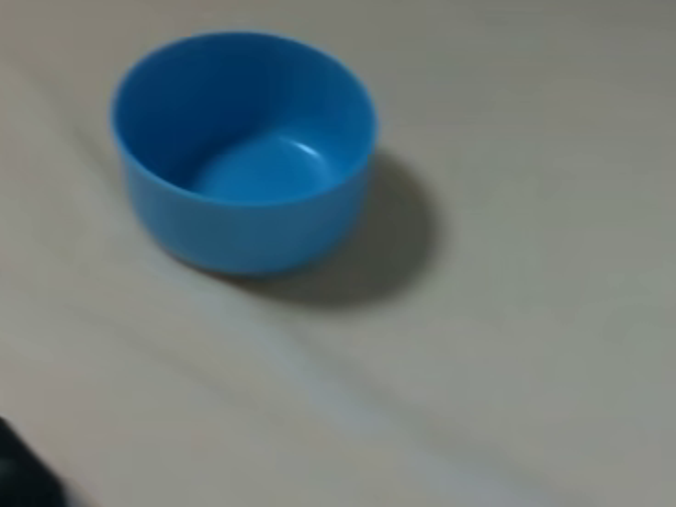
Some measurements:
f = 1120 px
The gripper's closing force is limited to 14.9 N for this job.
- For this image, is the surface at [81, 125] less than 80cm away from the camera? (yes/no)
- Yes.
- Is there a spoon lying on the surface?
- No, there is no spoon in view.
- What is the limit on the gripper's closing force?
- The closing force is limited to 14.9 N.
- Give me the depth of the bowl located at [243, 151]. Use cm.
- ~54.0cm.
- Say which is more distant from the camera: the surface at [673, 118] or the surface at [348, 100].
- The surface at [673, 118].
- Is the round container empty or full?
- The round container is empty.
- Estimate, in the real 3D scene, the distance from the surface at [546, 322] to the surface at [348, 100]. Use cm.
- ~13.5cm.
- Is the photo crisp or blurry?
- Somewhat blurry
